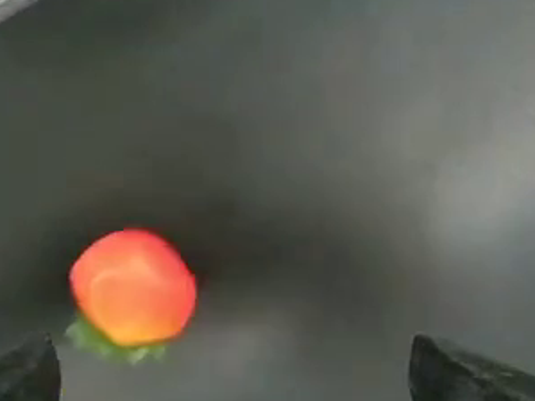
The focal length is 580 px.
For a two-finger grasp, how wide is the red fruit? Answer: ~0.029 m.
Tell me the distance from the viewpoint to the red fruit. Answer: ~0.146 m.
